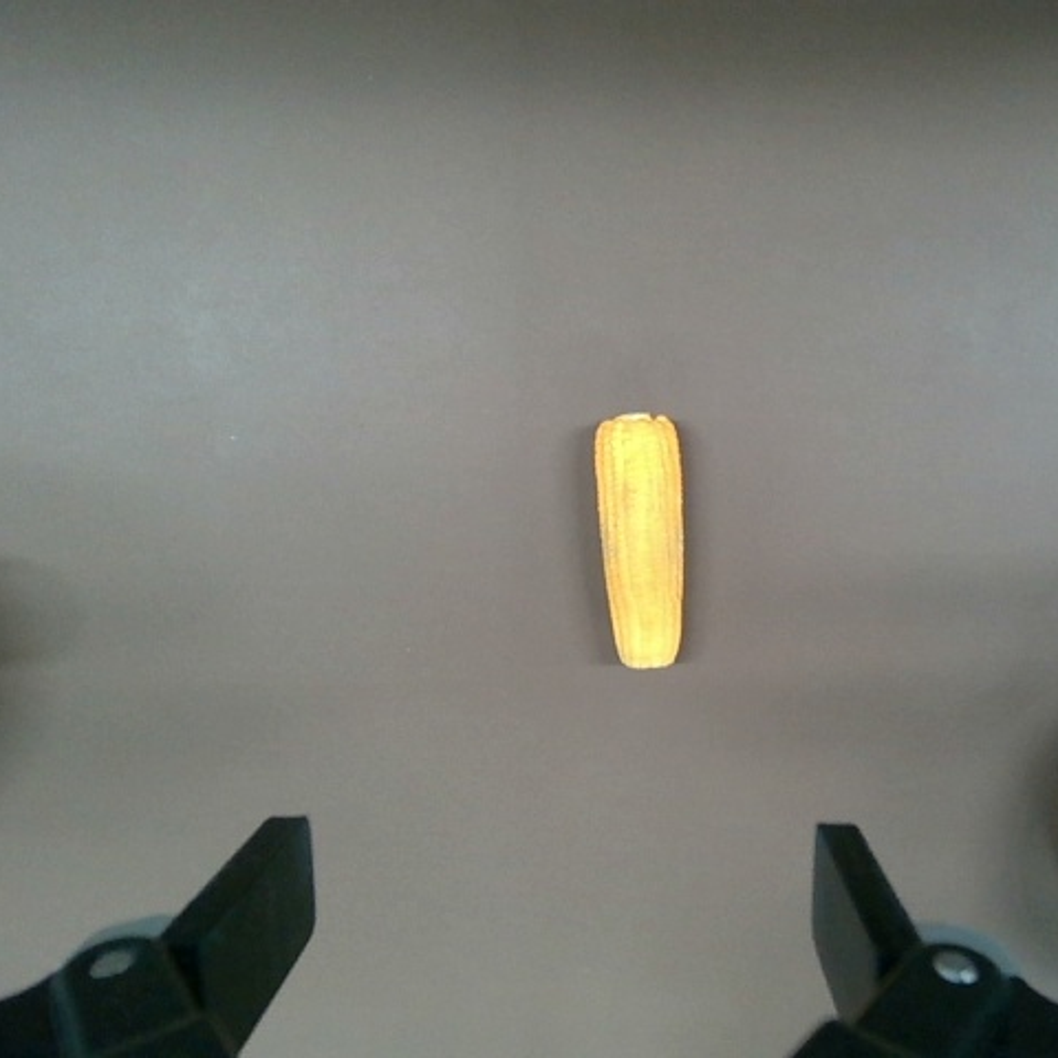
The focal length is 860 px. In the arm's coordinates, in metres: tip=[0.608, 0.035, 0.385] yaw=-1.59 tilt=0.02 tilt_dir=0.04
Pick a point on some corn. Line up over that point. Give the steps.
Corn: pixel (638, 446)
Spot straight below the gripper: (604, 572)
Error right in the picture: about 0.021 m
Error up in the picture: about 0.076 m
Picture right, in the arm's axes = (cos(yaw), sin(yaw)) = (cos(-1.59), sin(-1.59)) = (-0.019, -1.000)
Picture up, in the arm's axes = (-sin(yaw), cos(yaw)) = (1.000, -0.019)
Move = error right * picture right + error up * picture up = 0.021 * (-0.019, -1.000) + 0.076 * (1.000, -0.019) = (0.076, -0.022) m
Target = tip + move = (0.608, 0.035) + (0.076, -0.022) = (0.684, 0.013) m
Length of the move = sqrt(0.076^2 + (-0.022)^2) = 0.079 m
Lined up already (within 0.02 m)? 0.079 >= 0.02, so no
